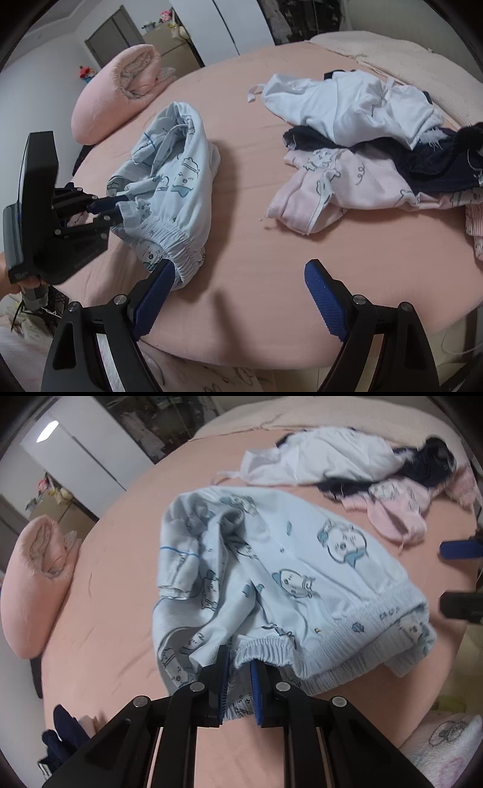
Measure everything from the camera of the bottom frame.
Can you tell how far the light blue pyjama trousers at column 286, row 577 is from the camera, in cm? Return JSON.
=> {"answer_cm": 14.4}
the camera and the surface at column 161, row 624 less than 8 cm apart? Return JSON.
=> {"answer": false}
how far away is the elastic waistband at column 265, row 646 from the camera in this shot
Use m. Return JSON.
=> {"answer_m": 0.112}
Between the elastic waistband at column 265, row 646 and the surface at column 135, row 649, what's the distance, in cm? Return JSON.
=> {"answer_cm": 20.8}
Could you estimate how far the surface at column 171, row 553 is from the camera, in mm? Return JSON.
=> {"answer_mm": 162}
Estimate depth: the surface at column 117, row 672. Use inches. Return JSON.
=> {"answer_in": 9.0}
